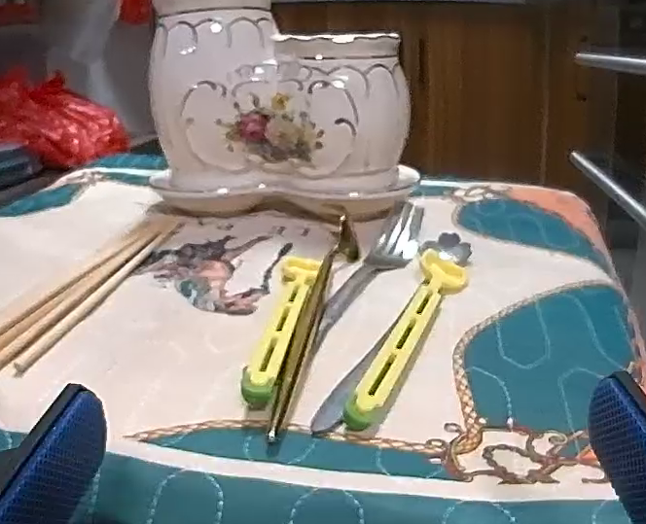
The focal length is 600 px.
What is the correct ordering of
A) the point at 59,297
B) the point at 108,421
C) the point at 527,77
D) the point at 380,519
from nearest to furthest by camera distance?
the point at 380,519 < the point at 108,421 < the point at 59,297 < the point at 527,77

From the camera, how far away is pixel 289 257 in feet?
1.072

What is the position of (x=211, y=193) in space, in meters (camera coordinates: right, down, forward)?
(-0.071, -0.043, 0.375)

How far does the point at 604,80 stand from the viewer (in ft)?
3.438

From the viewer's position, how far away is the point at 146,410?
0.186 metres

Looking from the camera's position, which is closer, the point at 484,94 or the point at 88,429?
the point at 88,429

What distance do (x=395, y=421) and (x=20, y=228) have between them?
30.2cm

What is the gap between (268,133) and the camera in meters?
0.367

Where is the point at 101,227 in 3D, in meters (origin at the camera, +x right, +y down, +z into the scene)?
(-0.146, -0.021, 0.376)

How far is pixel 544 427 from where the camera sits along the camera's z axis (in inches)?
6.74

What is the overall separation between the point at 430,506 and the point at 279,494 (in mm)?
40

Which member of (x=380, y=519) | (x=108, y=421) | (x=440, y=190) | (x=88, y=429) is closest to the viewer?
(x=88, y=429)

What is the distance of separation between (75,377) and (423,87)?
1.634 m

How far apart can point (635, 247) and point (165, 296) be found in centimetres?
85.7

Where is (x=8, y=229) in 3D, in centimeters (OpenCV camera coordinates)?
(-21.4, -1.9, 36.7)

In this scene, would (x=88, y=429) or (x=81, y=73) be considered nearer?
(x=88, y=429)

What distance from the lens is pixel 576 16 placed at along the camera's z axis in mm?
1234

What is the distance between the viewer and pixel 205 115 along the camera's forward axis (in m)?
0.359

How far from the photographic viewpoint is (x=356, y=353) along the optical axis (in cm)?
22.2

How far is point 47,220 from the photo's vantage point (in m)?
0.388

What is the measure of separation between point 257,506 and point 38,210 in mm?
350

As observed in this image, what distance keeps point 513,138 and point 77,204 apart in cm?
151.0

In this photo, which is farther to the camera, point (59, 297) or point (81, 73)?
point (81, 73)
